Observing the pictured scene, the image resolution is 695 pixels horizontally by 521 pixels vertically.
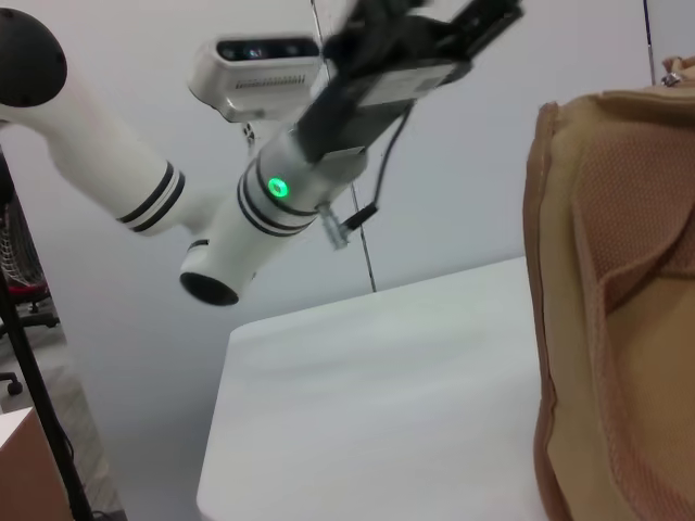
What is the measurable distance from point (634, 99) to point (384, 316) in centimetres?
45.1

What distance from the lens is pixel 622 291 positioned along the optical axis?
12.49 inches

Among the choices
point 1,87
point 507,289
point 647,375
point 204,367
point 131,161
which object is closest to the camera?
point 647,375

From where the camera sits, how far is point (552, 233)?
331 millimetres

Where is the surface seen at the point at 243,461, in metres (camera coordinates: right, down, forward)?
(-0.081, 0.147, 0.484)

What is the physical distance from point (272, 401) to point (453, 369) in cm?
16.0

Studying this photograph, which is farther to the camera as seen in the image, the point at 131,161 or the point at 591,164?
the point at 131,161

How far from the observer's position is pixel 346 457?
46.1 centimetres

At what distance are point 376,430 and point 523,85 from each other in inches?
19.91

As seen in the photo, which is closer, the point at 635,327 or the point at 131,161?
the point at 635,327

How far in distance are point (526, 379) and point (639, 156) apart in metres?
0.247

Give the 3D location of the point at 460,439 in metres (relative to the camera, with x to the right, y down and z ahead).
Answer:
(0.073, 0.122, 0.454)

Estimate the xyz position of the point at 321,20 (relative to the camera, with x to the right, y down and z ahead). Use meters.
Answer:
(-0.038, -0.280, 0.764)

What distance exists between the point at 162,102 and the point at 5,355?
2.872 meters

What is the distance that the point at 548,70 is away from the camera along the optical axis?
2.650ft

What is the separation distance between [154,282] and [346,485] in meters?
0.471

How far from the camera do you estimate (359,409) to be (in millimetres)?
525

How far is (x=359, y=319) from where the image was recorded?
2.424ft

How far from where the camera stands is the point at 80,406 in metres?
2.581

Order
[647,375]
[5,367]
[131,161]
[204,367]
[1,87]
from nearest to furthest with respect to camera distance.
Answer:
[647,375] < [1,87] < [131,161] < [204,367] < [5,367]

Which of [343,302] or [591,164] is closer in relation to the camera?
[591,164]

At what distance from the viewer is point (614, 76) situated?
818mm

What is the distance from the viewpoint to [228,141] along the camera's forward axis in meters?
0.781
